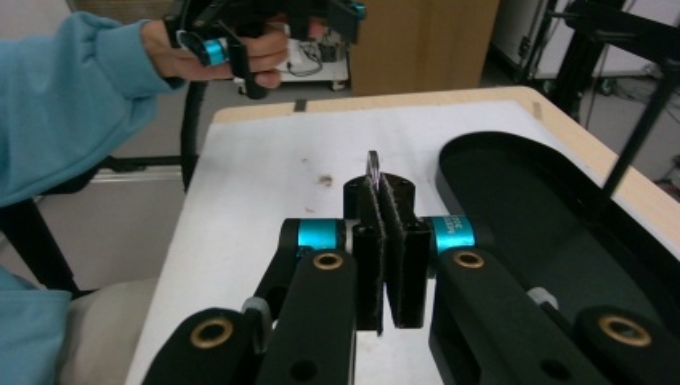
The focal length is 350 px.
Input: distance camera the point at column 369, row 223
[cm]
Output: Estimated at 8.9cm.
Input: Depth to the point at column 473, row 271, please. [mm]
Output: 67mm from the camera.
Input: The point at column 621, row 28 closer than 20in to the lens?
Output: yes
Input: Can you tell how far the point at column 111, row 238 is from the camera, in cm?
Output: Looks like 127.9cm.
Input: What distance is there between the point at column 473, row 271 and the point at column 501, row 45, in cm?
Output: roughly 249.3cm
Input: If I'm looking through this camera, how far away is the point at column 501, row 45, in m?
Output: Estimated at 2.156m.
